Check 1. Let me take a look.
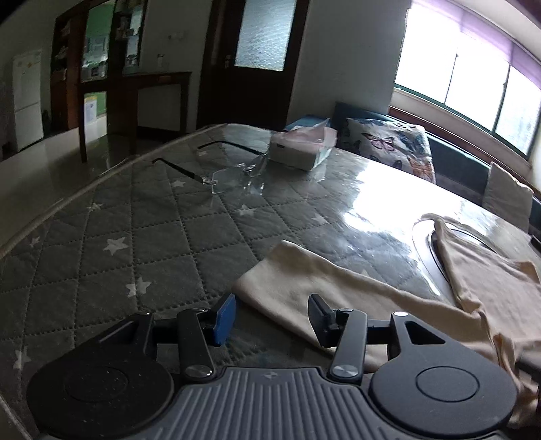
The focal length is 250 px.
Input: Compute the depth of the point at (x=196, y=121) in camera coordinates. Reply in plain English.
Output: The point at (x=196, y=121) appears at a camera distance of 83.1 inches.
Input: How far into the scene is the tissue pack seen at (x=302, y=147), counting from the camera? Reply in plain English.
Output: Seen from the camera, the tissue pack seen at (x=302, y=147) lies at a depth of 15.4 inches.
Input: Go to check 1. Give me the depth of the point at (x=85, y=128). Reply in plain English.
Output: The picture puts the point at (x=85, y=128) at a depth of 105.9 inches.
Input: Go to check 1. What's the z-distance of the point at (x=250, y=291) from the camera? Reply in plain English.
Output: The picture puts the point at (x=250, y=291) at a depth of 7.2 inches.
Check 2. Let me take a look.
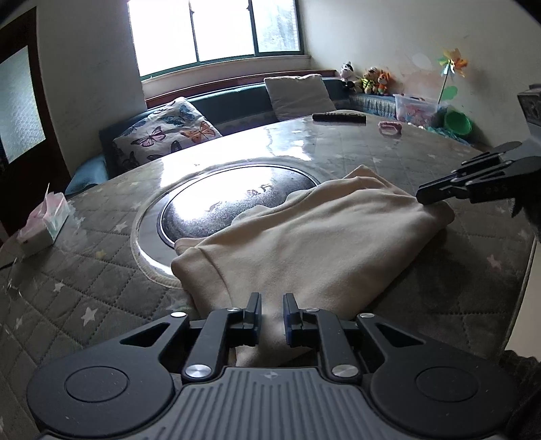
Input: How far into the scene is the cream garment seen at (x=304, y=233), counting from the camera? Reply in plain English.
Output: The picture puts the cream garment seen at (x=304, y=233) at a depth of 9.0 inches.
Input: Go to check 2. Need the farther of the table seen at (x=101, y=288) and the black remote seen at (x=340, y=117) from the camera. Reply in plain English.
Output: Of the table seen at (x=101, y=288) and the black remote seen at (x=340, y=117), the more remote from the camera is the black remote.
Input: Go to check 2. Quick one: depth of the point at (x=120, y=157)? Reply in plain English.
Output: Relative to the camera, the point at (x=120, y=157) sits at a depth of 53.0 inches.
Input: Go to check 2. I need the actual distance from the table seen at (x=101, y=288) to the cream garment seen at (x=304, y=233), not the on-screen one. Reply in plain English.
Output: The Euclidean distance from the table seen at (x=101, y=288) to the cream garment seen at (x=304, y=233) measures 8.8 inches.
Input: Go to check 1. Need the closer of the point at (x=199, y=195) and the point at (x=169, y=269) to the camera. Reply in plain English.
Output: Checking the point at (x=199, y=195) against the point at (x=169, y=269), the one with less depth is the point at (x=169, y=269).
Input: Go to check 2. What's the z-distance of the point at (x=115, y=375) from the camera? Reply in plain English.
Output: Relative to the camera, the point at (x=115, y=375) sits at a depth of 2.0 inches.
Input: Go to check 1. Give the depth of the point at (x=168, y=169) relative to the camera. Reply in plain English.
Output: Along the camera's viewing axis, the point at (x=168, y=169) is 13.5 inches out.
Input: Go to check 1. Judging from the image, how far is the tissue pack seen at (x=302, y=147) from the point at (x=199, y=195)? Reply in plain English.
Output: The vector from the tissue pack seen at (x=302, y=147) to the point at (x=199, y=195) has a length of 7.5 inches.
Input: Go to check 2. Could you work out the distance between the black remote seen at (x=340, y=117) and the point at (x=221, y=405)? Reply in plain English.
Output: A string stretched from the black remote seen at (x=340, y=117) to the point at (x=221, y=405) would measure 29.5 inches.
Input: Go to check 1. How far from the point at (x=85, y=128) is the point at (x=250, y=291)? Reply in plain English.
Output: The direct distance between the point at (x=250, y=291) and the point at (x=85, y=128) works out to 161.3 inches.
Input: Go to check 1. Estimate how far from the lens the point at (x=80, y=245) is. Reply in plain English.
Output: By my estimate, the point at (x=80, y=245) is 7.6 inches from the camera.
